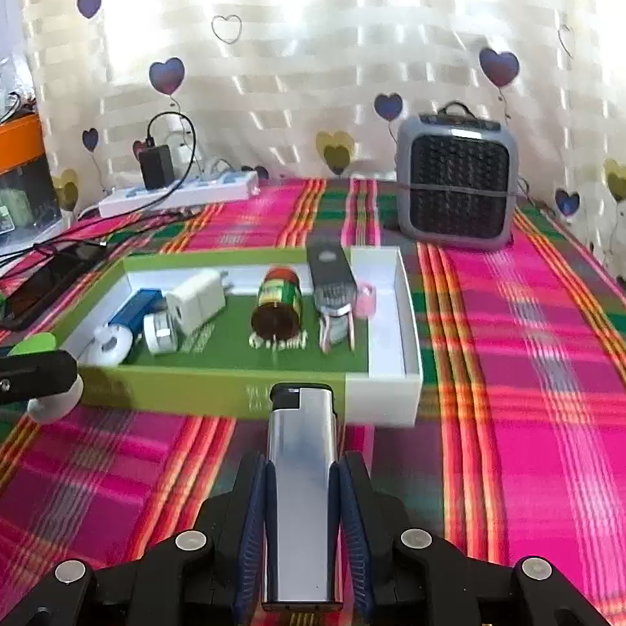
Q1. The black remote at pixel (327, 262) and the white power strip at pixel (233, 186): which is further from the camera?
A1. the white power strip

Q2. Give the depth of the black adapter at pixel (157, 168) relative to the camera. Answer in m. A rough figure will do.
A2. 0.53 m

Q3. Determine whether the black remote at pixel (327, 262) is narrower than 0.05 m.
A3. yes

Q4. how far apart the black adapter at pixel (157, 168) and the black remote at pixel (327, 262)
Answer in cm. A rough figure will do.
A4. 42 cm

